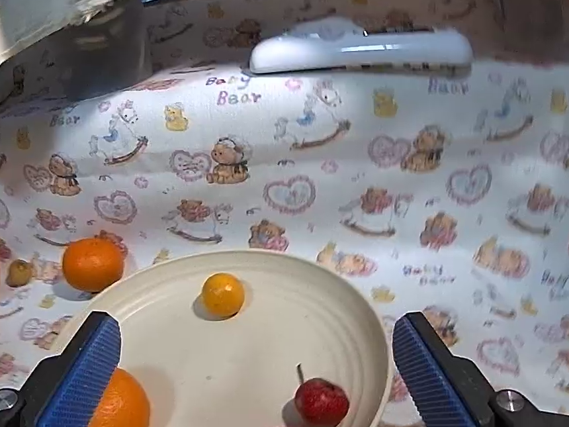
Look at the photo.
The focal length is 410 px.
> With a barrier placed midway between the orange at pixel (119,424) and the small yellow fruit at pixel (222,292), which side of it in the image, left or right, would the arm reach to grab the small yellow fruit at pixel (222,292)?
Right.
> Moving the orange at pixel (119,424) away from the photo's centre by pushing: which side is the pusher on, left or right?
Right.
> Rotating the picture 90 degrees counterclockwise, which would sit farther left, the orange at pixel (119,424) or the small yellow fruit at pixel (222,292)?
The small yellow fruit.
